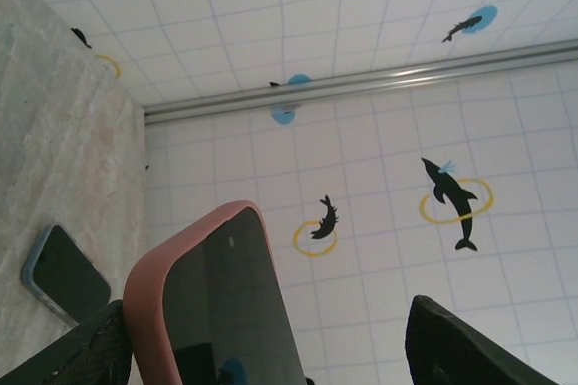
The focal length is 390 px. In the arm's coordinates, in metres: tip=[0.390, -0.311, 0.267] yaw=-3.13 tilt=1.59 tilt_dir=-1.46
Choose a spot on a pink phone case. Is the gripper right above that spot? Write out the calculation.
Pink phone case: pixel (143, 296)
Where the gripper would land: (197, 328)
Gap right in the image ~ -0.016 m
Gap up in the image ~ -0.007 m, after correcting for the viewing angle (in raw pixels, the point is above the landing spot)
Image right, in the arm's axes = (cos(yaw), sin(yaw)) = (cos(-3.13), sin(-3.13)) = (-1.000, -0.012)
Image up, in the arm's axes = (-sin(yaw), cos(yaw)) = (0.012, -1.000)
Move = gap right * image right + gap up * image up = -0.016 * (-1.000, -0.012) + (-0.007) * (0.012, -1.000) = (0.016, 0.007) m
Goal = tip + move = (0.390, -0.311) + (0.016, 0.007) = (0.406, -0.304) m
Length of the move = sqrt(0.016**2 + 0.007**2) = 0.017 m
Lined up (within 0.02 m)? 0.017 < 0.02, so yes
